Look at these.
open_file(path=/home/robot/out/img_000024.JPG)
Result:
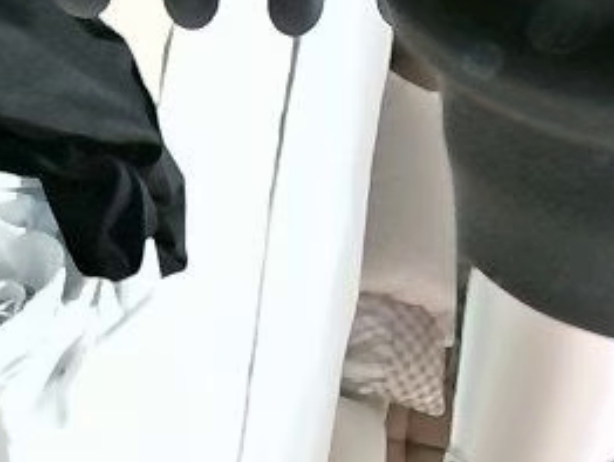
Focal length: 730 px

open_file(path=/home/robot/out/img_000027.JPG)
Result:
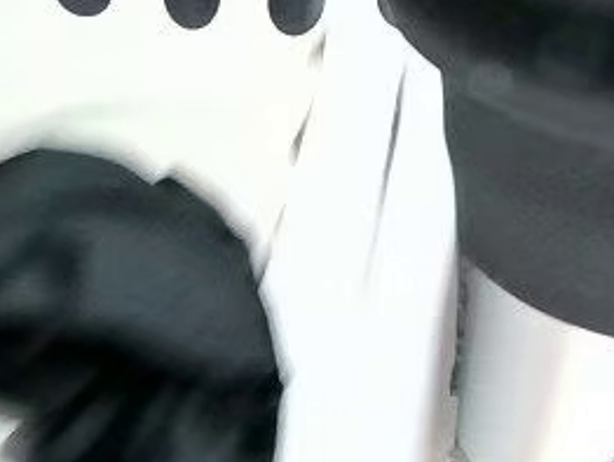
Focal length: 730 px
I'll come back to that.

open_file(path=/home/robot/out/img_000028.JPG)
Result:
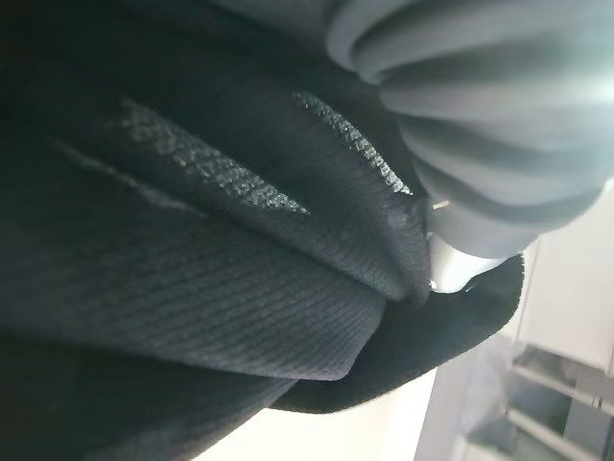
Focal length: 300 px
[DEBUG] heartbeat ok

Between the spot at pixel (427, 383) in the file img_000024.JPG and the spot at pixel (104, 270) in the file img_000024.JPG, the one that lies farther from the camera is the spot at pixel (427, 383) in the file img_000024.JPG.
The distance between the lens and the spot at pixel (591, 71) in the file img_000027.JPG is 2in.
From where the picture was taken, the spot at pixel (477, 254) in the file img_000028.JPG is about 3in away.
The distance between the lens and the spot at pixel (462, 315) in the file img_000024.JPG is 3in.
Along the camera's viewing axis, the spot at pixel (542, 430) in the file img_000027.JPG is 3in out.
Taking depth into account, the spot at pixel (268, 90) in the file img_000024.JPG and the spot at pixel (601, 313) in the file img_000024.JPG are 34in apart.
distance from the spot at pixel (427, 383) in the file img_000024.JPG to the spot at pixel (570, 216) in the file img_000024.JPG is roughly 79in
